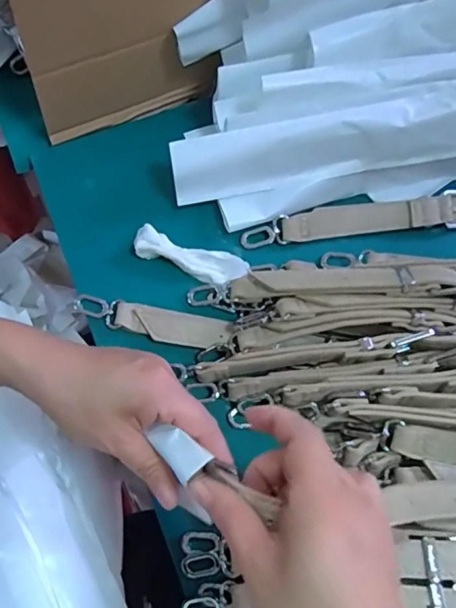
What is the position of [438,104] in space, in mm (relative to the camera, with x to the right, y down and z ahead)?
(161, -156, 435)

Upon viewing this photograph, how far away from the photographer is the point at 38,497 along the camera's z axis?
0.40 m

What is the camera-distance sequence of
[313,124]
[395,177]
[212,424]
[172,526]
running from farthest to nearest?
1. [395,177]
2. [313,124]
3. [172,526]
4. [212,424]

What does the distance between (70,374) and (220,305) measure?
17.6 cm

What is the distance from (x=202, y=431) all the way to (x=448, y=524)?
0.621 ft

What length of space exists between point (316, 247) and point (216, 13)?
8.18 inches

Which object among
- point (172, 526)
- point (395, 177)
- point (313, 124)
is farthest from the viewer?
point (395, 177)

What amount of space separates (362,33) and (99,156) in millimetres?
237

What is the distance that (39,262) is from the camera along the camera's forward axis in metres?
1.16

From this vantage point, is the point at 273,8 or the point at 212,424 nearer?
the point at 212,424

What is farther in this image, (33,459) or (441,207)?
(441,207)

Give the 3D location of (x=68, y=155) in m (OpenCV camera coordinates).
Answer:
(-0.149, -0.137, 0.455)

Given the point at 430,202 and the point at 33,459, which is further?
the point at 430,202

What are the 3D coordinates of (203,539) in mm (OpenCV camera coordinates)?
(-20, 180, 379)

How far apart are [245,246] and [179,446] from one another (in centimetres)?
22.5

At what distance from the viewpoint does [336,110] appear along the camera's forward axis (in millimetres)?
426

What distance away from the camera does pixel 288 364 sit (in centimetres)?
40.7

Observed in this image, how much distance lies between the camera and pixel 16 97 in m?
0.46

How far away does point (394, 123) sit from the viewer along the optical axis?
1.411ft

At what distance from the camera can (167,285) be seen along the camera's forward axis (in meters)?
0.44

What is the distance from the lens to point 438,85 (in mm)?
437

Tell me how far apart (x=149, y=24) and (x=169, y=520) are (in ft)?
1.28

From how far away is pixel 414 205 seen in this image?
0.49 m
